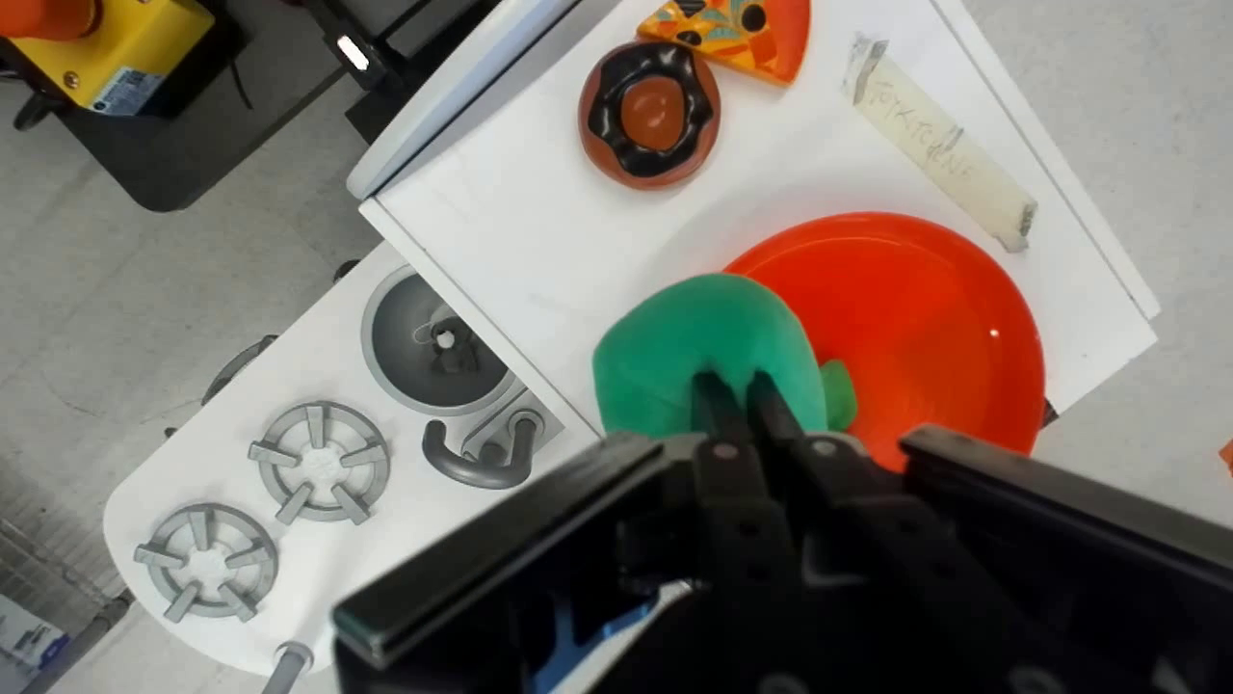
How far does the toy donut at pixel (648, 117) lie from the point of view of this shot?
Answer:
About 29 cm.
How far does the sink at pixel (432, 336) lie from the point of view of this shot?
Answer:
About 75 cm.
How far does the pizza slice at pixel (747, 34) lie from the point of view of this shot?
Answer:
About 29 cm.
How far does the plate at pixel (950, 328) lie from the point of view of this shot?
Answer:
About 34 cm.
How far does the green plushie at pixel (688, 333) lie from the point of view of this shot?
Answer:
About 17 cm.
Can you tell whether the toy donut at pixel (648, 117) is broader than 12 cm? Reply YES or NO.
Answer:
NO.
